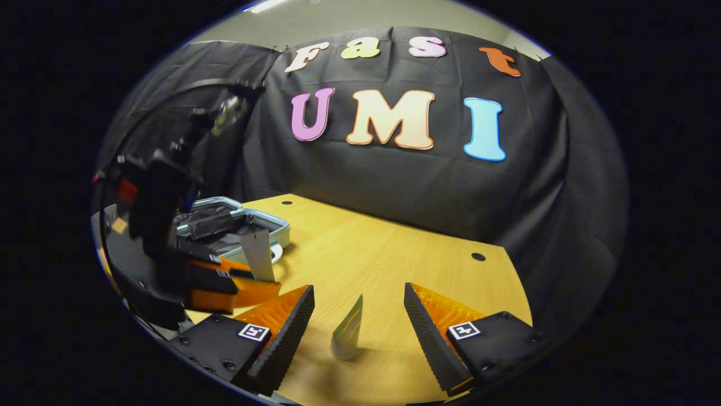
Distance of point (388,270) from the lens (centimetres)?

Around 44.1 centimetres.

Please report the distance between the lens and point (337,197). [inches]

Around 33.4 inches.

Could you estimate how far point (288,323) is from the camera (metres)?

Around 0.082 metres.

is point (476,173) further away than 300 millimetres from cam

Yes.

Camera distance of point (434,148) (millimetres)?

Around 651 millimetres.

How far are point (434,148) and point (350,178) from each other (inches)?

Around 15.7 inches.

